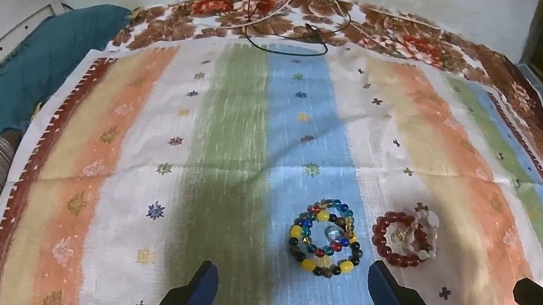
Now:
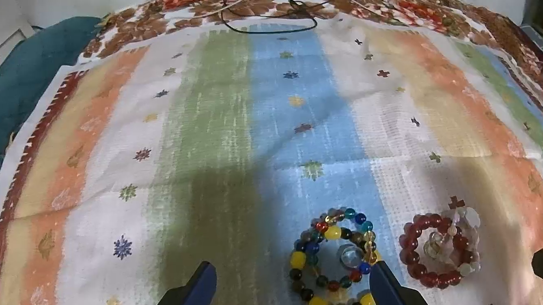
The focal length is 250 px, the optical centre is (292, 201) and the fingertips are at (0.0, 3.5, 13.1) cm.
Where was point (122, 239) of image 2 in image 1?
[156, 204]
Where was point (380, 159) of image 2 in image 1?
[364, 168]
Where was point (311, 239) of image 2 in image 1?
[307, 218]
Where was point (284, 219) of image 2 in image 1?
[287, 202]
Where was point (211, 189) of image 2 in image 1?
[233, 175]
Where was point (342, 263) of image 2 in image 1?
[328, 238]
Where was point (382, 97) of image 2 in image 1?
[371, 121]
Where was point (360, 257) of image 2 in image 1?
[342, 235]
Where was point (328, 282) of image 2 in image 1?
[316, 250]
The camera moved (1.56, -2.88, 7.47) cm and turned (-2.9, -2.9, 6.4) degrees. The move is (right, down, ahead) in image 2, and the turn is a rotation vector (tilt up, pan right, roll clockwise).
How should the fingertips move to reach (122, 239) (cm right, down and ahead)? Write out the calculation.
Match in image 1: (156, 204)
Lens distortion: too large to triangulate
Depth by eye: about 19.3 cm
Right of the camera: about -15.9 cm
Down from the camera: about 3.5 cm
From the fingertips = (right, down, depth) - fingertips = (-15.9, 3.5, 19.3) - (0.0, 3.5, 13.1) = (-15.9, 0.0, 6.2) cm
Between the fingers? no
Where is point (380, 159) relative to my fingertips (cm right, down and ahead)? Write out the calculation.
Match in image 1: (364, 168)
Lens distortion: small
With the camera's turn undone = (364, 168) rotated by (2.9, 2.9, -6.4) degrees = (374, 146)
Disparity in y = 146 - 159 = -13 px
Pixels from centre = 146 - 201 = -55 px
Depth = (focal length * move down - pixels from centre * move ahead) / disparity = (250 * (-2.88) - (-55) * 7.47) / (-13) = (-720 - (-410.85)) / (-13) = -309.15 / (-13) = 23.8 cm
Right of the camera: about 8.9 cm
Down from the camera: about -4.2 cm
From the fingertips = (right, down, depth) - fingertips = (8.9, -4.2, 23.8) - (0.0, 3.5, 13.1) = (8.9, -7.7, 10.7) cm
Between the fingers? no
